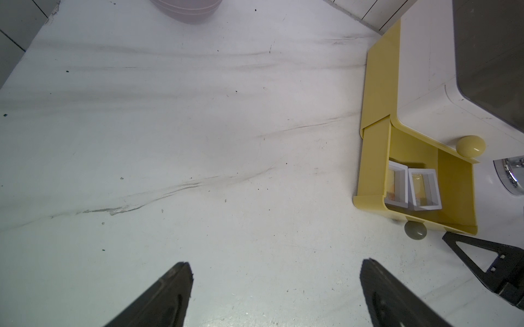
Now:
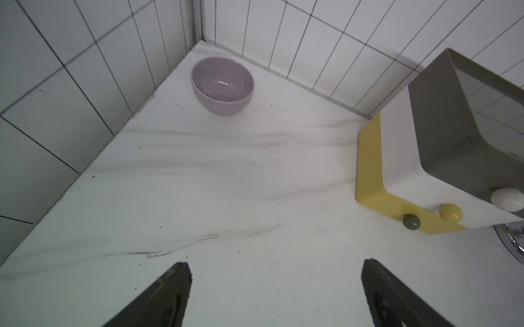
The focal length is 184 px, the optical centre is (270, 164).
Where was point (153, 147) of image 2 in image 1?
[89, 70]
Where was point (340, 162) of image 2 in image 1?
[343, 91]
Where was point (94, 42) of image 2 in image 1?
out of view
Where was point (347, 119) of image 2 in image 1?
[354, 34]
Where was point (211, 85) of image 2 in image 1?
out of view
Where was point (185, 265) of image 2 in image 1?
on the gripper
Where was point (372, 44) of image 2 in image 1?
out of view
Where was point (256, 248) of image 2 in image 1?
[246, 195]
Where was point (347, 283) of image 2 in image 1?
[344, 223]
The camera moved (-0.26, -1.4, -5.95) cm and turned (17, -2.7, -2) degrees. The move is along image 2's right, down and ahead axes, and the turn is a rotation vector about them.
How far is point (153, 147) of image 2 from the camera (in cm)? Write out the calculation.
In image 1: (89, 70)
Lens distortion: small, but non-square pixels can throw off triangulation
Depth ≈ 30.3 cm
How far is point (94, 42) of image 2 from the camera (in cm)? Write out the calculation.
In image 1: out of view, so can't triangulate
Depth ≈ 27.5 cm
